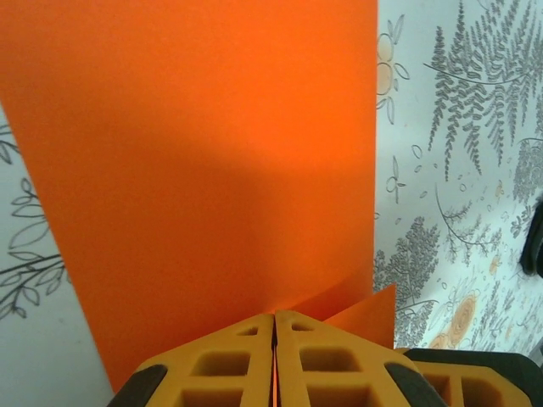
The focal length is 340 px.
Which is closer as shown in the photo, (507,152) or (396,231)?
(396,231)

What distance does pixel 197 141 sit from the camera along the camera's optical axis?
0.254ft

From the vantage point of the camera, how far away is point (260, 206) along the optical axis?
0.094 meters

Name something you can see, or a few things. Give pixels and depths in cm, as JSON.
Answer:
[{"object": "sheet", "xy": [212, 152], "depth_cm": 8.1}]

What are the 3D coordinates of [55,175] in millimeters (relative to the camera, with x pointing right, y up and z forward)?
(-40, 5, 62)

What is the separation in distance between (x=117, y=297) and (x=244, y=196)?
39mm

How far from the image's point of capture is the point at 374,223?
133 millimetres

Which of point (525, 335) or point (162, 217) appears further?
point (525, 335)

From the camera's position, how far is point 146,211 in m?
0.074

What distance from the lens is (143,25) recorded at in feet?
0.213

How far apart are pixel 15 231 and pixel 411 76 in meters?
0.131

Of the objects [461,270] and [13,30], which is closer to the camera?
[13,30]

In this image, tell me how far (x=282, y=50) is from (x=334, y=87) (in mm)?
23

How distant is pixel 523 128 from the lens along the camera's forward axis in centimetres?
22.0

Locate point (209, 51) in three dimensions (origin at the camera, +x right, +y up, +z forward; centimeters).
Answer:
(-1.3, 3.4, 7.4)

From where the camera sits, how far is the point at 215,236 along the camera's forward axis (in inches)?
3.41

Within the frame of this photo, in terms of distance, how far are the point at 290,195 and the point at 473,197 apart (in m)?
0.147

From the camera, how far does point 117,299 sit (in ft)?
0.244
